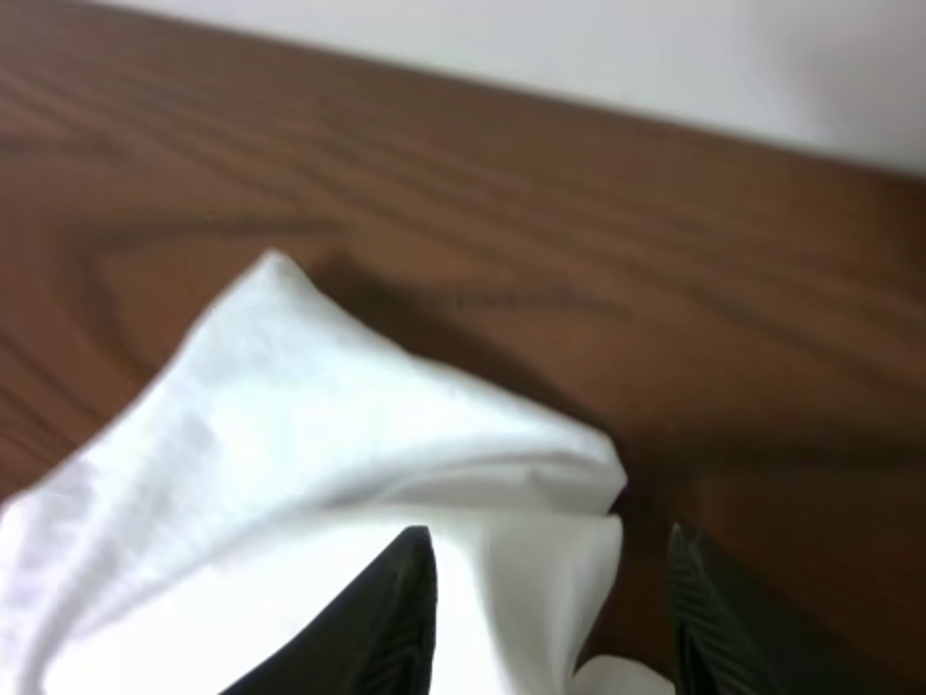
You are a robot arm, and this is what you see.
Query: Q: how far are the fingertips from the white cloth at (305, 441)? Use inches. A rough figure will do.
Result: 3
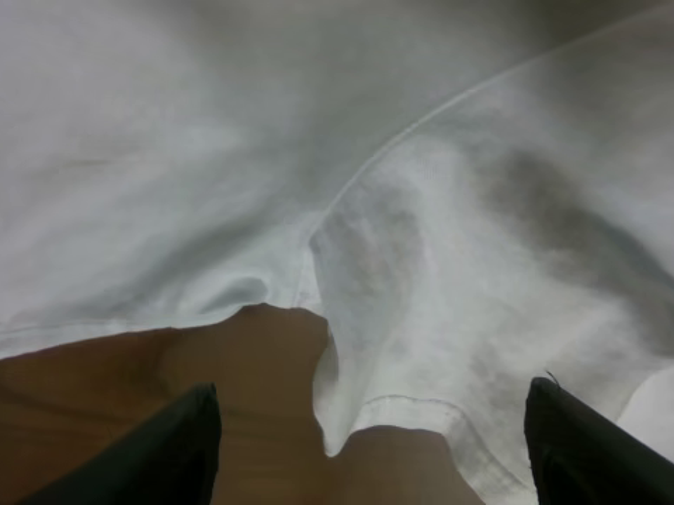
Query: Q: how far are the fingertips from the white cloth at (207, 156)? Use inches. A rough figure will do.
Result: 3
